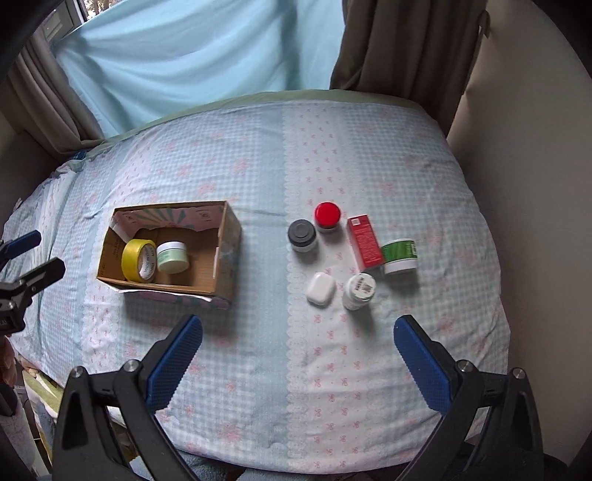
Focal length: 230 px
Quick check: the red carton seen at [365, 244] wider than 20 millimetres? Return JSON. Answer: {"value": true}
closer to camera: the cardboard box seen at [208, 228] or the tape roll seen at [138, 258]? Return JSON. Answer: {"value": "tape roll"}
